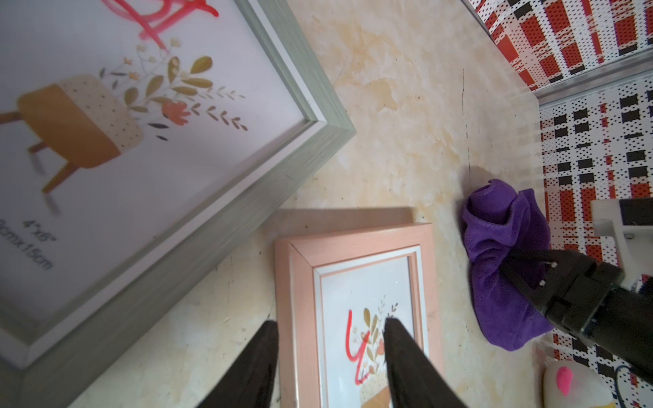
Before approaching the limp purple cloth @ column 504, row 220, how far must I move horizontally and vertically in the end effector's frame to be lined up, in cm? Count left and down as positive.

[-20.1, 4.7]

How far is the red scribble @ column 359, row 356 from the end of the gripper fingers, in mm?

94

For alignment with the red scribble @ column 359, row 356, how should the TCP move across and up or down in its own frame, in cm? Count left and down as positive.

[-2.3, 8.2]

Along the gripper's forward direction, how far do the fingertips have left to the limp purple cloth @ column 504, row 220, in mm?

161

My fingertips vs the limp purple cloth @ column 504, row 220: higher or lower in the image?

lower

